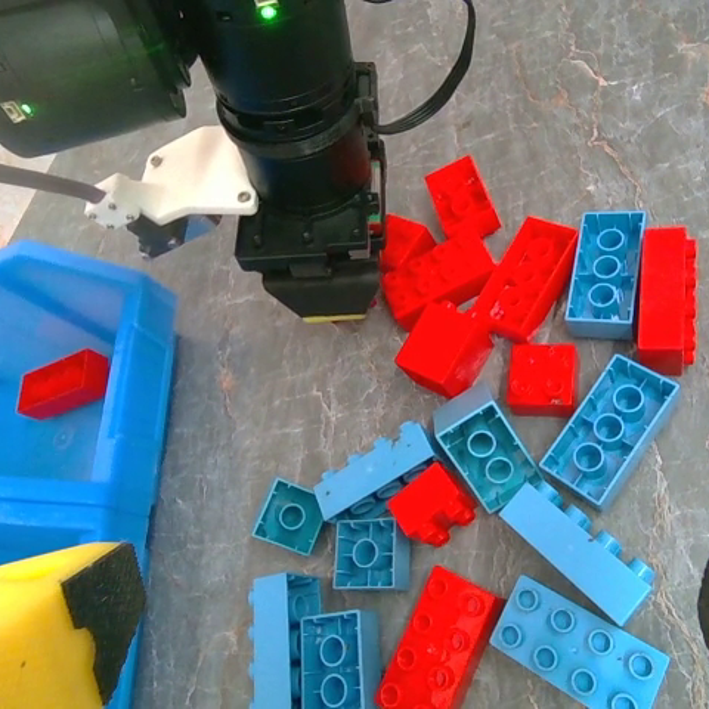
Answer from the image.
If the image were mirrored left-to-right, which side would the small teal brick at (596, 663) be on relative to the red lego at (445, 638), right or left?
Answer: left
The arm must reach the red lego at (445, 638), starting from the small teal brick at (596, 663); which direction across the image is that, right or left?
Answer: left
